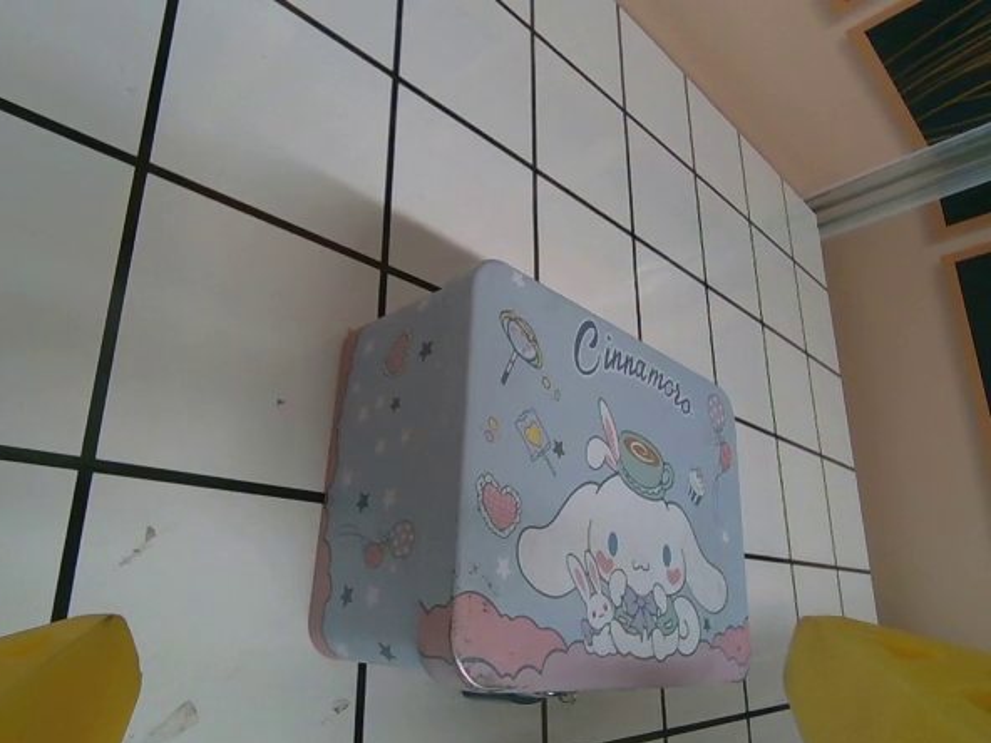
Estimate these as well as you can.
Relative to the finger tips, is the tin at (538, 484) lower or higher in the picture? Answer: higher
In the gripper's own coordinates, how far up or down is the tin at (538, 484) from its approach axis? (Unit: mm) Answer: 40 millimetres down
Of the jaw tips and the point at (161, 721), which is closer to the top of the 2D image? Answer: the jaw tips
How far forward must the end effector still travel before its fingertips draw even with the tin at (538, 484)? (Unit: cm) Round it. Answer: approx. 10 centimetres
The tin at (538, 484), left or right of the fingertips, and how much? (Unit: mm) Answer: 24 millimetres to the right
